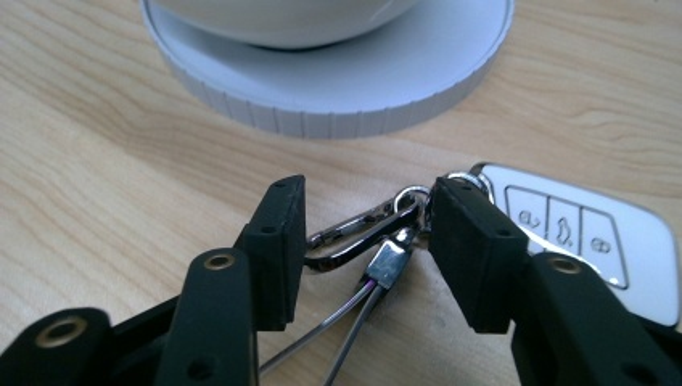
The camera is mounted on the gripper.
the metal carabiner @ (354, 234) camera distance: 120 mm
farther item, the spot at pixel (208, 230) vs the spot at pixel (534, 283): the spot at pixel (208, 230)
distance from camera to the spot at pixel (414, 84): 132 mm
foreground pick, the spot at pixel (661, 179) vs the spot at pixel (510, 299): the spot at pixel (510, 299)
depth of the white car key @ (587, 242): 103 mm
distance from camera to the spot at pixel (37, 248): 115 mm
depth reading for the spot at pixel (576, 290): 60 mm
